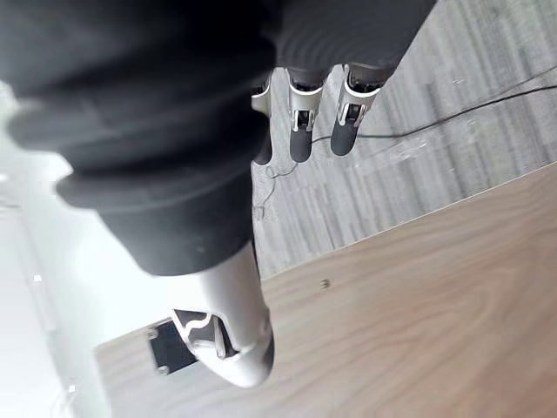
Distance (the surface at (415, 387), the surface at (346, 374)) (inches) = 3.3
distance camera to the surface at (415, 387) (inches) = 11.3
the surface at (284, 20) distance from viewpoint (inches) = 2.4
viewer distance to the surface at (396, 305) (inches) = 12.1
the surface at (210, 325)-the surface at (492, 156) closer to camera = surface at (210, 325)
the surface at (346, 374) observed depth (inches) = 10.6
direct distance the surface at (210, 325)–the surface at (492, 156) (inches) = 31.5
